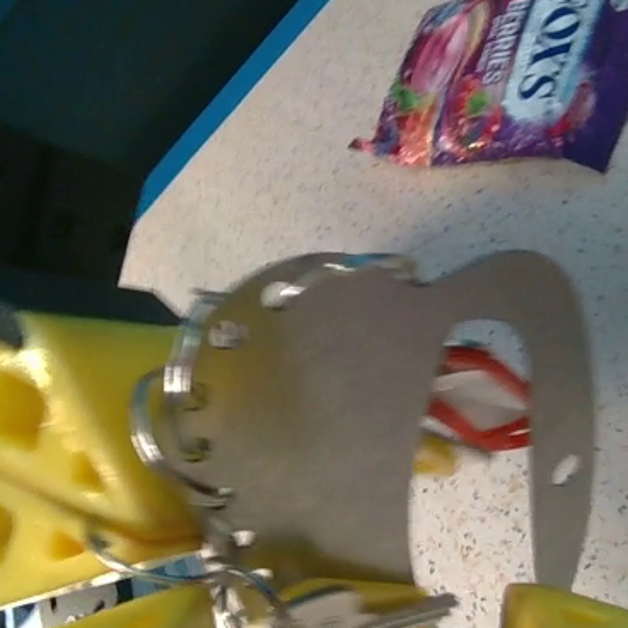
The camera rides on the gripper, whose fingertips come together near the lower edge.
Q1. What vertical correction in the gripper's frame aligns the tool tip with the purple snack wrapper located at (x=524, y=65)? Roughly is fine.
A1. Up by 6 cm

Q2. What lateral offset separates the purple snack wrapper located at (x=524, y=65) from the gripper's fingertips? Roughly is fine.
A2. Right by 9 cm

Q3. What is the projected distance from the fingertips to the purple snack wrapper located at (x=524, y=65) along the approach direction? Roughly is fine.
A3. 31 cm

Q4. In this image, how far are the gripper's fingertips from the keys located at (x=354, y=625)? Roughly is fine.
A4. 1 cm

